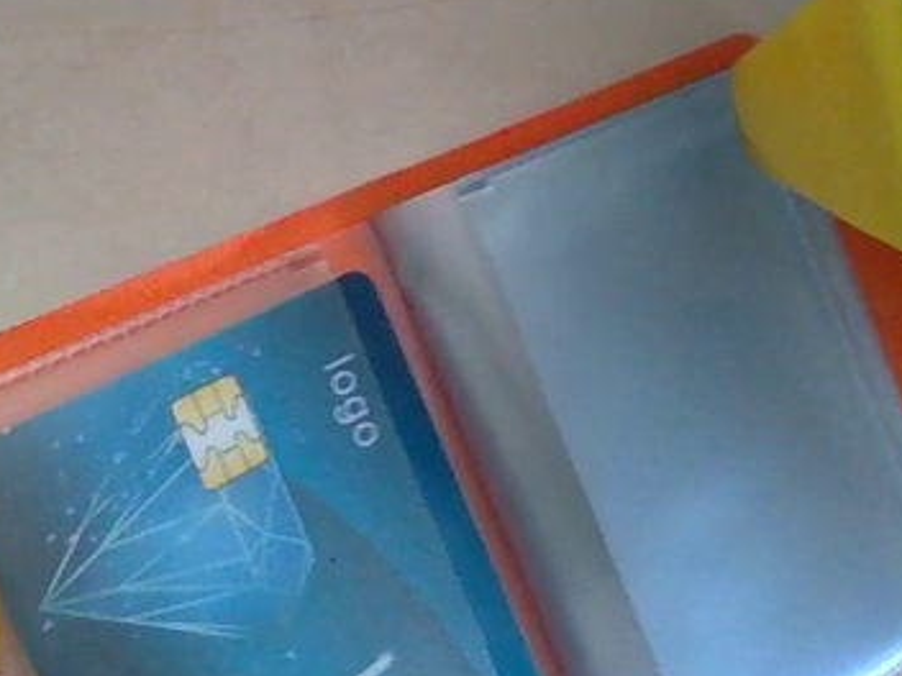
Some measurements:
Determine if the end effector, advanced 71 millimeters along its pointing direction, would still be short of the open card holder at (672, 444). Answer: No
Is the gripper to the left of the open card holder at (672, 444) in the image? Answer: Yes
